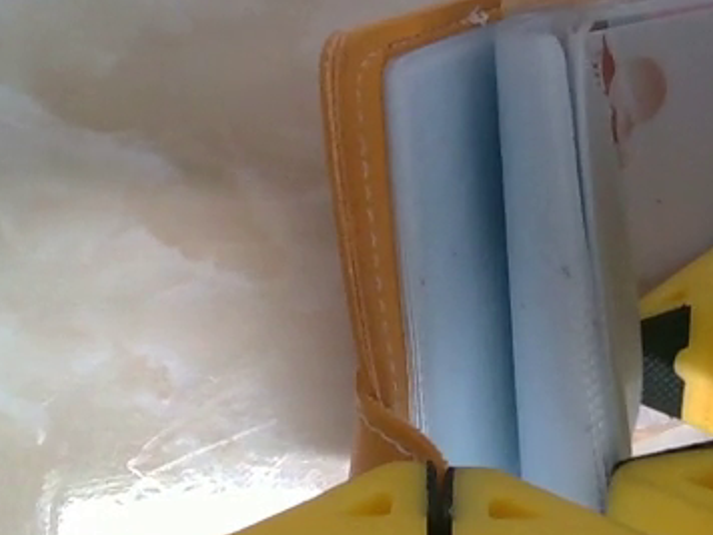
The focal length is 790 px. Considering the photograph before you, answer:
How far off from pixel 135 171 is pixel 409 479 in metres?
0.078

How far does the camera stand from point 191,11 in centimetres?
13.3

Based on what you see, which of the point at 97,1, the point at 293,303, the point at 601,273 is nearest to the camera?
the point at 601,273

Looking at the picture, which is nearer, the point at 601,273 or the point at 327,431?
the point at 601,273

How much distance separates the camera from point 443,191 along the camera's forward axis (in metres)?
0.116

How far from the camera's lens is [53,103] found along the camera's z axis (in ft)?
0.431

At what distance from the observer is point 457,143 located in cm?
11.6

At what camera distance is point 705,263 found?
0.150m

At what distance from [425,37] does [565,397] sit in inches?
2.66

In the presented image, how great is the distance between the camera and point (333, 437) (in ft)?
0.521

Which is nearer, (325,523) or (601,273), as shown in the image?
(325,523)

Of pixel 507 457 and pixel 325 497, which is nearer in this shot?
pixel 325 497

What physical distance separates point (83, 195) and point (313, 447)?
64 mm

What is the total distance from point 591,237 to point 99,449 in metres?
0.095

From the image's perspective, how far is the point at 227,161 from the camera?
0.140m

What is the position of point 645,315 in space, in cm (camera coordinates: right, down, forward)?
(5.3, 0.9, 14.1)

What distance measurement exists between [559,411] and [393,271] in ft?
0.108

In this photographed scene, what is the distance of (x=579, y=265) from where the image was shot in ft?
0.350

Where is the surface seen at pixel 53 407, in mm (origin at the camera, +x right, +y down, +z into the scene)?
(-52, 24, 143)

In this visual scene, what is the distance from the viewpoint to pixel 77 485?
148 mm

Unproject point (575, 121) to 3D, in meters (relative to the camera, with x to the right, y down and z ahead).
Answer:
(0.030, -0.020, 0.105)

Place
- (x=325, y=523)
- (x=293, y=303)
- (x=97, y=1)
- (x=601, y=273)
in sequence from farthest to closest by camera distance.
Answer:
(x=293, y=303), (x=97, y=1), (x=601, y=273), (x=325, y=523)

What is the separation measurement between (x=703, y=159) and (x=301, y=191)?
0.275ft
